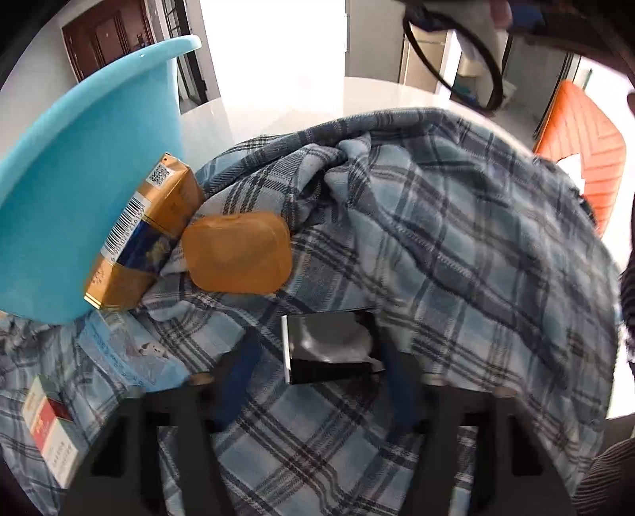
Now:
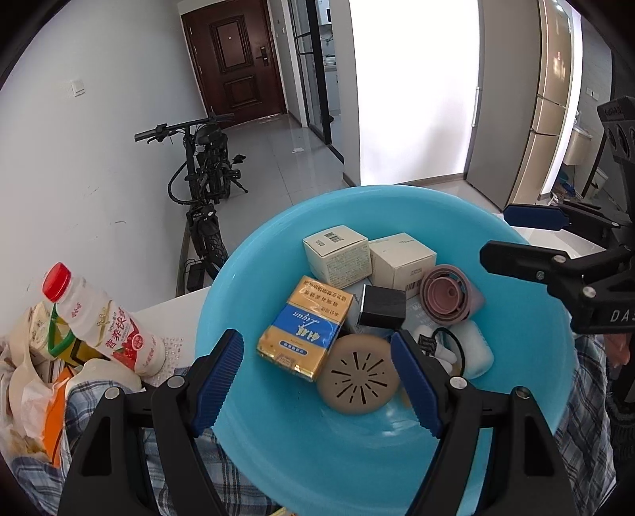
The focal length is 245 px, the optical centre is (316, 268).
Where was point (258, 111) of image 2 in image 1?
hidden
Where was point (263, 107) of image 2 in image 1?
hidden
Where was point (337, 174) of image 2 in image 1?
hidden
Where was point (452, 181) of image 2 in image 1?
hidden
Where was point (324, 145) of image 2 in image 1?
hidden
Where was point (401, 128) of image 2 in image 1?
[262, 68]
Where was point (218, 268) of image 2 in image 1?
hidden
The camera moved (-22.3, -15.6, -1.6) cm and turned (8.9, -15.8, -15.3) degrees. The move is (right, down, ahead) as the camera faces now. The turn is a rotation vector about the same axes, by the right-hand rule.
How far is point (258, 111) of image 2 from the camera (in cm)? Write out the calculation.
In image 1: hidden, so can't triangulate
Estimated depth ≈ 315.6 cm
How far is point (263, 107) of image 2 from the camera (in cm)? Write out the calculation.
In image 1: hidden, so can't triangulate
Estimated depth ≈ 312.5 cm
